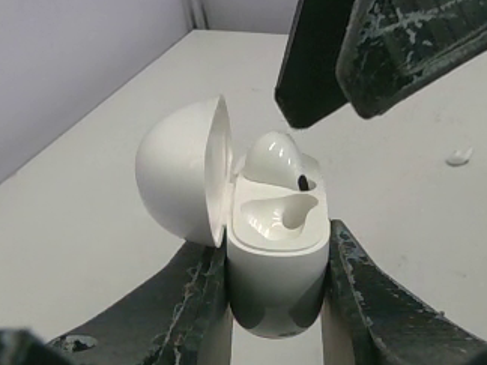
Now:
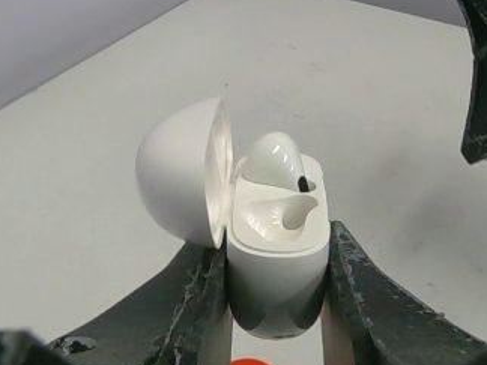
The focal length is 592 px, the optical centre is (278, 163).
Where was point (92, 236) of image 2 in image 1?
[82, 305]
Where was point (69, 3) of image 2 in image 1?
[35, 83]
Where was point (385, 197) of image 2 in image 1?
[363, 219]
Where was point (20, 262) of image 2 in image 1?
hidden
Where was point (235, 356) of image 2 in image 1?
out of view
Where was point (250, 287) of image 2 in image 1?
on the gripper
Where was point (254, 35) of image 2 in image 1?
[219, 84]
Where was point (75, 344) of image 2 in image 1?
on the gripper
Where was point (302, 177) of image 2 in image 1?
moved
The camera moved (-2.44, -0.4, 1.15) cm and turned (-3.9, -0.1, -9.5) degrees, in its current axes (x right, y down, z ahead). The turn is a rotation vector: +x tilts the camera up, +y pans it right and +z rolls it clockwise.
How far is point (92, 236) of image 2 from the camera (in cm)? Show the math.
Same point in image 1: (82, 305)
Lens distortion: small
Corrected for the turn = (82, 305) rotated by (3.9, 0.1, 9.5) degrees = (68, 230)
Parallax in x = 68 − 92 = -24 px
Pixels from centre = 68 − 278 = -210 px
Depth = (focal length × move right − pixels from centre × move ahead) ÷ parallax = (592 × (-2.44) − (-210) × 1.15) ÷ (-24) = (-1444.48 − (-241.5)) ÷ (-24) = -1202.98 ÷ (-24) = 50.1 cm
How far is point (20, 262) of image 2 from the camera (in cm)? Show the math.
Same point in image 1: hidden, so can't triangulate
Depth by eye ≈ 47.1 cm
